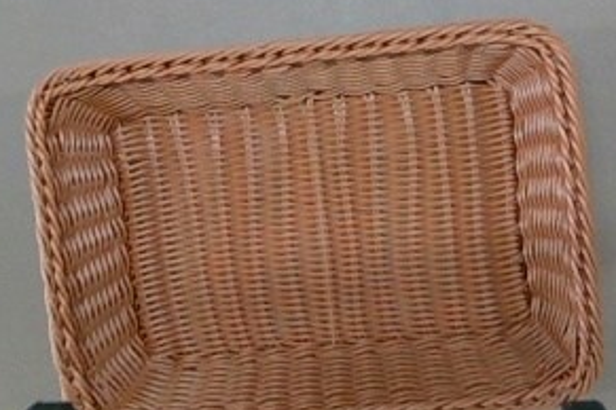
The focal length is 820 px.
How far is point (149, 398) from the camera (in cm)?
52.9
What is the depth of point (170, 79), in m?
0.504
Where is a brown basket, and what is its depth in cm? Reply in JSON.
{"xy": [320, 233], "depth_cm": 55.2}
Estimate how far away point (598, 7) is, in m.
0.546
